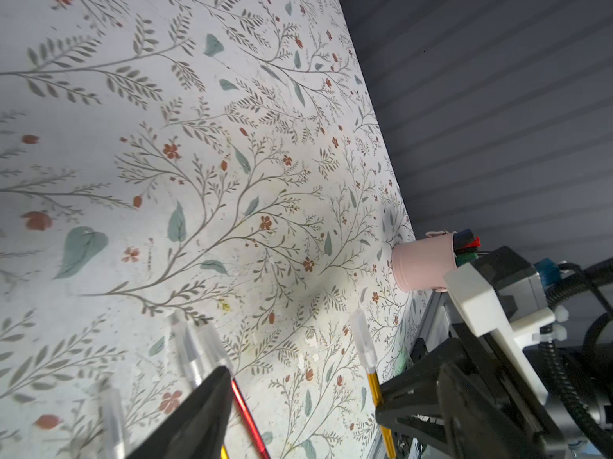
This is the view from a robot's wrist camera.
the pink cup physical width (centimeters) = 11
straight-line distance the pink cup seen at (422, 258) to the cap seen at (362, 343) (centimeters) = 33
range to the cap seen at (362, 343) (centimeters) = 18
